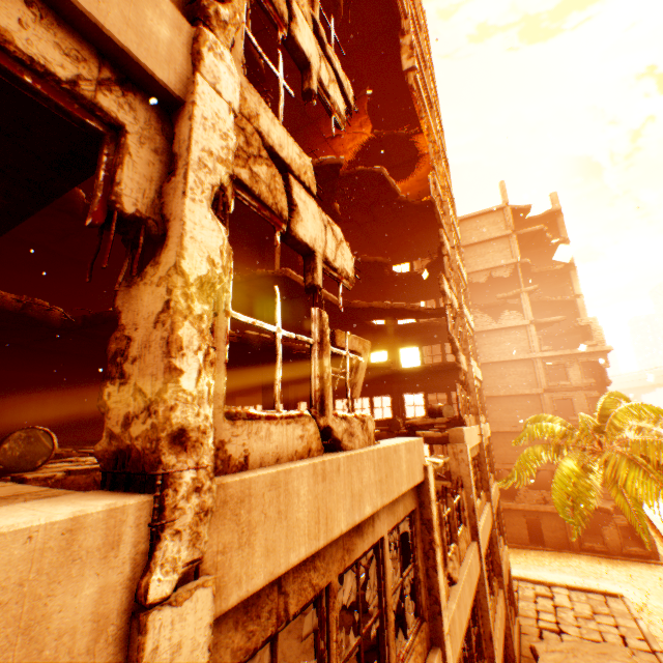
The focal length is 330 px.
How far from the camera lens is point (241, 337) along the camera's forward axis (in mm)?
9711

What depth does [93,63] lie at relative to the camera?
1789mm

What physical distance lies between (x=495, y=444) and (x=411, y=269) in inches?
728

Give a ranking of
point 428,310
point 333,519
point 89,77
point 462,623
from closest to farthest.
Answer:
1. point 89,77
2. point 333,519
3. point 462,623
4. point 428,310

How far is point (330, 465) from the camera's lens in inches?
119

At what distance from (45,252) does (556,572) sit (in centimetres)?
3327

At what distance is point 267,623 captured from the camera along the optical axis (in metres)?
2.23

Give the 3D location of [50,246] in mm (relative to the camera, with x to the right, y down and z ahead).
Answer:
(-8345, -2536, 9836)

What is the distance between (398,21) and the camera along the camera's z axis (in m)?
14.7

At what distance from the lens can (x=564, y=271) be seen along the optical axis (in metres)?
34.4

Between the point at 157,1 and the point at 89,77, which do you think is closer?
the point at 89,77

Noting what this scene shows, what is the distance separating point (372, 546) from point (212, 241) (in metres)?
3.81

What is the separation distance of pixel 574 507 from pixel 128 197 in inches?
752

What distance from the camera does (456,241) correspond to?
20.7m

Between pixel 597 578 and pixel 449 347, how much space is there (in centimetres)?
1955

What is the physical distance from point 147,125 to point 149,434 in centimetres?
182

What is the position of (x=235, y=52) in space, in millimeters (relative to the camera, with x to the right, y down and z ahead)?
(-844, -2459, 2920)

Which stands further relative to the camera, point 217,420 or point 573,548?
point 573,548

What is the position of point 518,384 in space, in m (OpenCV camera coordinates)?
(16.87, 4.81, 29.91)

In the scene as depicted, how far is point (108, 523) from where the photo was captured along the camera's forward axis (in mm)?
1388

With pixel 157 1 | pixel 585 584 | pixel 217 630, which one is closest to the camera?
pixel 217 630

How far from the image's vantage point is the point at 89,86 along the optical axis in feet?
5.75

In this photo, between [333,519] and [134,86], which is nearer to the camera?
[134,86]
